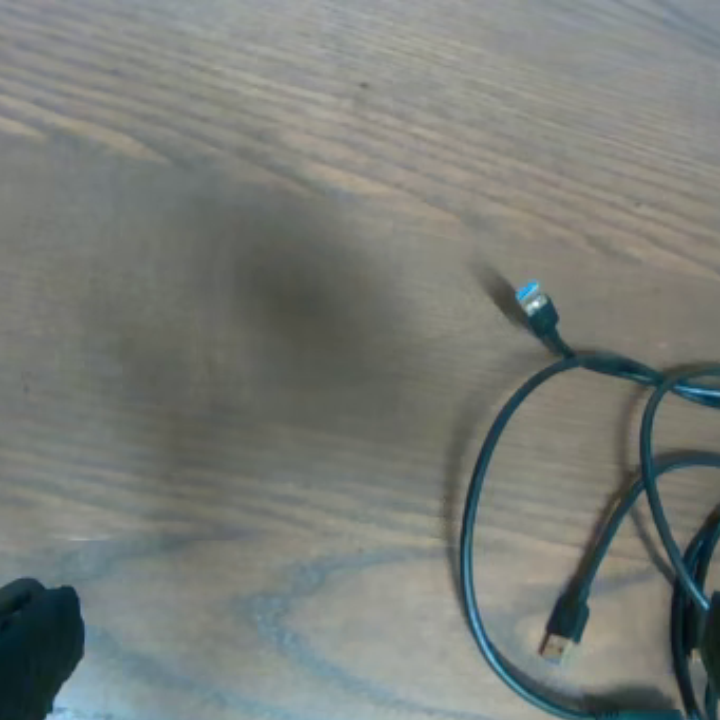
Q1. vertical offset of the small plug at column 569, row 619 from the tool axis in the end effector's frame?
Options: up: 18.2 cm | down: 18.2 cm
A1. down: 18.2 cm

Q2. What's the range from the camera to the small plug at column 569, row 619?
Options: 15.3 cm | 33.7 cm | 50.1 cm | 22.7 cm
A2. 33.7 cm

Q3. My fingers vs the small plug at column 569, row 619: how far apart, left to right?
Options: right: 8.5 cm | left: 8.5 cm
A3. right: 8.5 cm

